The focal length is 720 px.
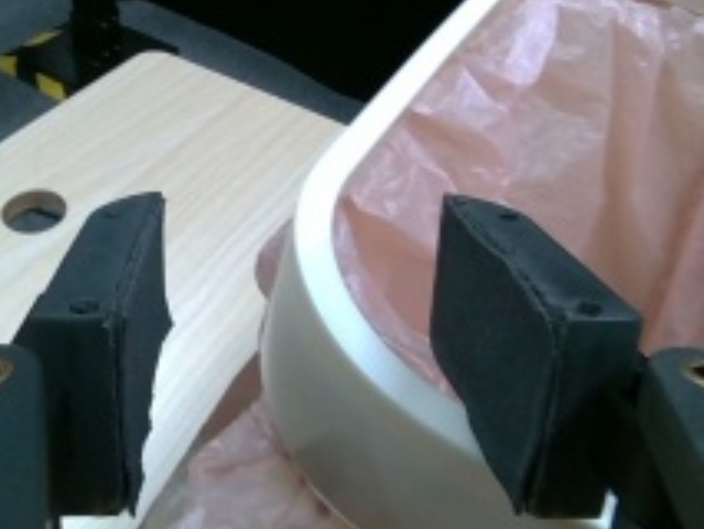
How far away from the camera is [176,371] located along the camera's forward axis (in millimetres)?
451

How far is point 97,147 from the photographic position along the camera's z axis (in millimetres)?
586

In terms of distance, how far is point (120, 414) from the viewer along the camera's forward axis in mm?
80

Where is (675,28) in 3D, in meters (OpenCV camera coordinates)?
(0.087, -0.065, 0.207)

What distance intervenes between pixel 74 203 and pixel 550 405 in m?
0.523

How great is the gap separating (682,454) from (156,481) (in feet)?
1.242

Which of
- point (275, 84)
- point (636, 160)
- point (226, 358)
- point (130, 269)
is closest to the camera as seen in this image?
point (130, 269)

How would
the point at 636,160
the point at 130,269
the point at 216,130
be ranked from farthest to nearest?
the point at 216,130 > the point at 636,160 > the point at 130,269

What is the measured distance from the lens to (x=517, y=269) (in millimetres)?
83

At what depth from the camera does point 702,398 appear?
6.9 centimetres

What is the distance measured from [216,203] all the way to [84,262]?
483mm

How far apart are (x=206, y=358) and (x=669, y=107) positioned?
32.4 centimetres

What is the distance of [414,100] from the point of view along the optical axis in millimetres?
147

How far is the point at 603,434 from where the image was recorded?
0.075 meters

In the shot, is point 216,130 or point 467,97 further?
point 216,130

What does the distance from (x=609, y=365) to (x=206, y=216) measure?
0.498 meters

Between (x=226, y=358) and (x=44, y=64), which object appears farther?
(x=44, y=64)

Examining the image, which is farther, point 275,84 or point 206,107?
point 275,84

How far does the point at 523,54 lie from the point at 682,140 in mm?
68

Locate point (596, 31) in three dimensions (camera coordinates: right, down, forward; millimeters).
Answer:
(63, -61, 195)

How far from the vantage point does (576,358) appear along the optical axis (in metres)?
0.074

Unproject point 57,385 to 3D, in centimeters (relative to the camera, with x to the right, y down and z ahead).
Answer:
(-3.3, 1.4, 7.7)

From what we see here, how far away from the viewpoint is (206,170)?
1.928 feet
